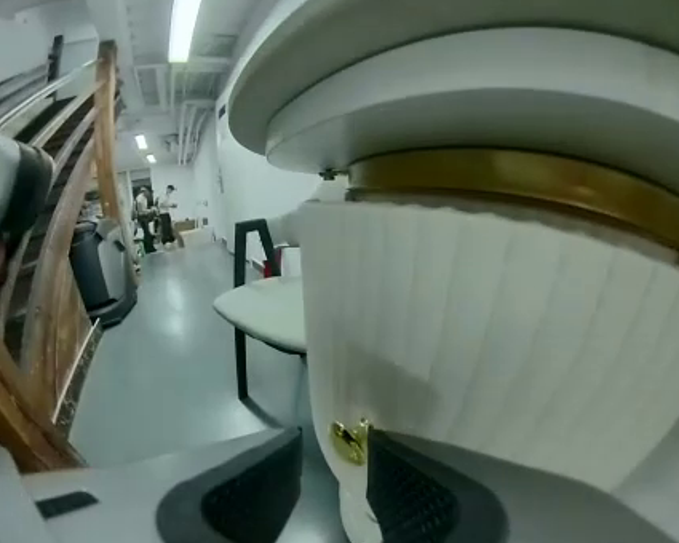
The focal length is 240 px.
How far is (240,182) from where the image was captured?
2.279 metres

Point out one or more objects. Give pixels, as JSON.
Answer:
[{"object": "small gold knob", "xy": [350, 443]}]

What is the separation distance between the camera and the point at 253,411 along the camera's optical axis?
2.504 feet

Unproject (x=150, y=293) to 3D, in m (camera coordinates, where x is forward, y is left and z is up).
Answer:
(1.828, 1.679, -0.138)

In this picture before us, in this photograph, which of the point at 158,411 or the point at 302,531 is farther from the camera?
the point at 158,411

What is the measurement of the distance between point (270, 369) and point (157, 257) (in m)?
3.184

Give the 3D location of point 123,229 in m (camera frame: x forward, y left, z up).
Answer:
(1.651, 1.801, 0.424)

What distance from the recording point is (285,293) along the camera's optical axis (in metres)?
0.678

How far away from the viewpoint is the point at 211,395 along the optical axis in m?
0.822

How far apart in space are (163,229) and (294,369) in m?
4.196

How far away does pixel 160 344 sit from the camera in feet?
3.702

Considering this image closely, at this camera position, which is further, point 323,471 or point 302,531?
point 323,471

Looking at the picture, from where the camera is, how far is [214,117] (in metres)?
2.921

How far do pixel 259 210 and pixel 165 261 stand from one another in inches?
75.97

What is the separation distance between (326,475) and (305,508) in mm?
117

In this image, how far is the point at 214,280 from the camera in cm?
215.4

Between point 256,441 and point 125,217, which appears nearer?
point 256,441

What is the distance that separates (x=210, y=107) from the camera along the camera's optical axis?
3.165m
